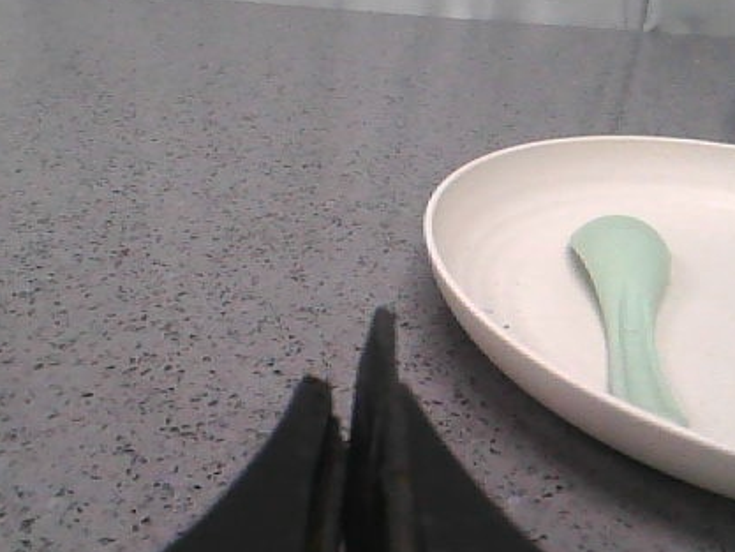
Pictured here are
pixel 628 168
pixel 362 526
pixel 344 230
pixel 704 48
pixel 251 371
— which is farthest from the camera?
pixel 704 48

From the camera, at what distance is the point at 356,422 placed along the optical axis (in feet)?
0.39

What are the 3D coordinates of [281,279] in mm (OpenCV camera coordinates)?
(-31, 1, 313)

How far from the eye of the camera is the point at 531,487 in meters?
0.23

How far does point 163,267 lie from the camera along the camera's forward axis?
31.5 cm

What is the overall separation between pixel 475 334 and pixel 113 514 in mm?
110

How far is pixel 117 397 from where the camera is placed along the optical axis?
0.25 m

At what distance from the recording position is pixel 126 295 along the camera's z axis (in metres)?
0.30

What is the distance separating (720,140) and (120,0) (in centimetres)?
48.4

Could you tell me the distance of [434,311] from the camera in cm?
30.2

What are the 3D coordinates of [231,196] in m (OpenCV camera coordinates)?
(-0.059, -0.034, 0.374)

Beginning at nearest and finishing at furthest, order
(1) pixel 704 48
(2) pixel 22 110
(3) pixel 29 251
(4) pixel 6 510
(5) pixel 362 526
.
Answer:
(5) pixel 362 526 → (4) pixel 6 510 → (3) pixel 29 251 → (2) pixel 22 110 → (1) pixel 704 48

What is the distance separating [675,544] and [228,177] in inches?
9.95

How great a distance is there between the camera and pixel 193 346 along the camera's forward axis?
0.27 metres

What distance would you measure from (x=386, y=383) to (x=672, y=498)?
14.2cm

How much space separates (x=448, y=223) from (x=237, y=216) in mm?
95

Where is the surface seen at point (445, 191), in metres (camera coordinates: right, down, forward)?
(0.029, -0.031, 0.318)

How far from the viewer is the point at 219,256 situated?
12.78 inches

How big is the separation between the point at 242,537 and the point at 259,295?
8.89 inches

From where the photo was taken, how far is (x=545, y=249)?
1.124 ft

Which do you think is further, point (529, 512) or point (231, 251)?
point (231, 251)

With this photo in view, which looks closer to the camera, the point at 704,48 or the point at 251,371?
the point at 251,371

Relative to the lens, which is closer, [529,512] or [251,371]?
[529,512]
